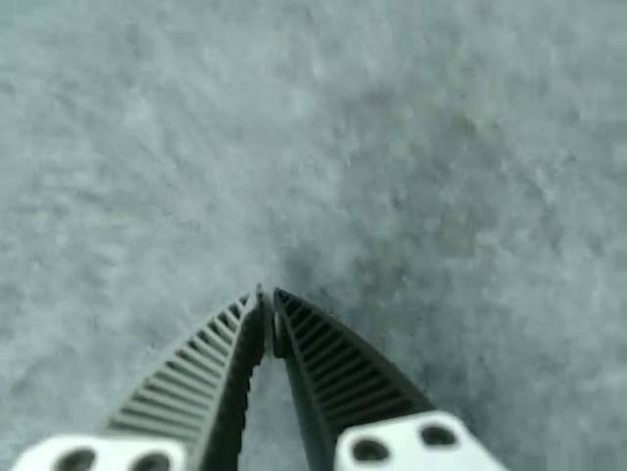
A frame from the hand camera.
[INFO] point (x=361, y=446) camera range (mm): 72
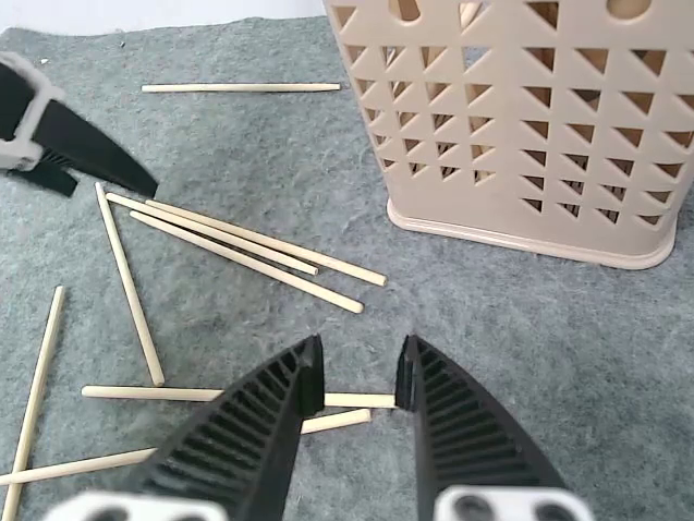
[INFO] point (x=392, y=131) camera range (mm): 216
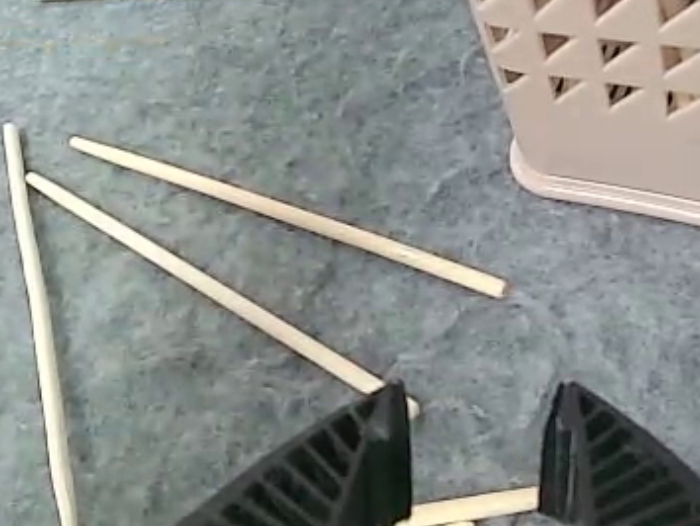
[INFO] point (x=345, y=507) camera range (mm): 106
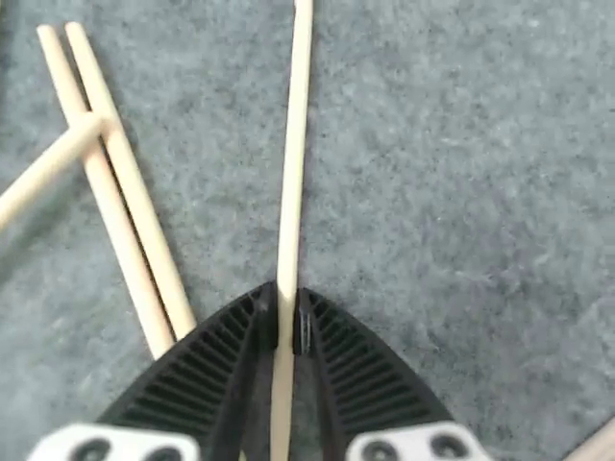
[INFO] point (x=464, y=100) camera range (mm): 143
